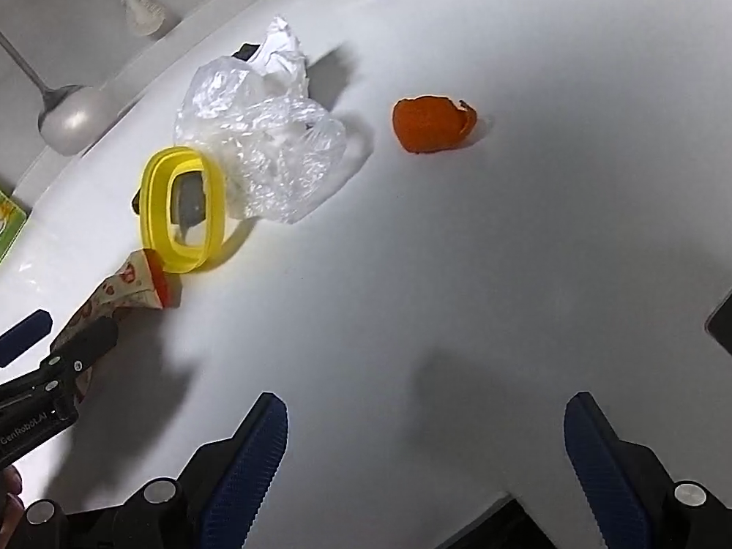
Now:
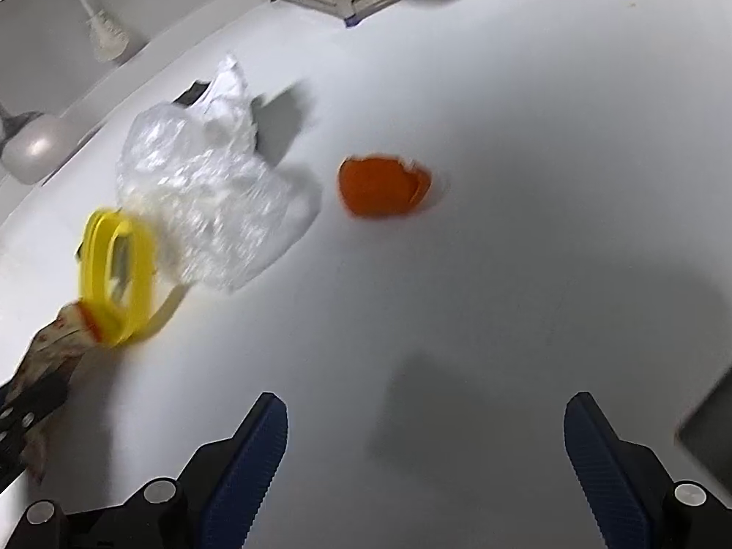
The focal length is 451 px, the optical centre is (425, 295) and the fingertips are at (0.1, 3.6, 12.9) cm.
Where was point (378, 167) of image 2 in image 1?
[431, 104]
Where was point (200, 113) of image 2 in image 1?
[259, 65]
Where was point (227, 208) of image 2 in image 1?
[287, 149]
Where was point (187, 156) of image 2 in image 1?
[247, 104]
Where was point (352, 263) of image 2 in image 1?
[407, 194]
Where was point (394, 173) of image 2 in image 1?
[446, 110]
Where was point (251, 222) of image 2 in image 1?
[313, 158]
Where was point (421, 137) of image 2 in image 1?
[463, 87]
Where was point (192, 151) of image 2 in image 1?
[252, 99]
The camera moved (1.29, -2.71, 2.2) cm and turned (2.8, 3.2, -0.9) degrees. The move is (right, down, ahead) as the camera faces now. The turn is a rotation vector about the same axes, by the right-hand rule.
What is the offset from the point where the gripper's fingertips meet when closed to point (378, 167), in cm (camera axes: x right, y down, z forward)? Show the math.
Match in image 1: (431, 104)
Lens distortion: too large to triangulate
Estimated depth ≈ 19.2 cm
Right of the camera ≈ -2.1 cm
Down from the camera ≈ -5.6 cm
Offset = (right, down, depth) − fingertips = (-2.1, -5.6, 19.2) − (0.1, 3.6, 12.9) = (-2.2, -9.2, 6.3) cm
Is that point where the fingertips would close? no
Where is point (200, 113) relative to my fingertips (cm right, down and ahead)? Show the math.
Match in image 1: (259, 65)
Lens distortion: too large to triangulate
Estimated depth ≈ 20.9 cm
Right of the camera ≈ -12.3 cm
Down from the camera ≈ -9.9 cm
Offset = (right, down, depth) − fingertips = (-12.3, -9.9, 20.9) − (0.1, 3.6, 12.9) = (-12.4, -13.5, 8.0) cm
Is that point where the fingertips would close? no
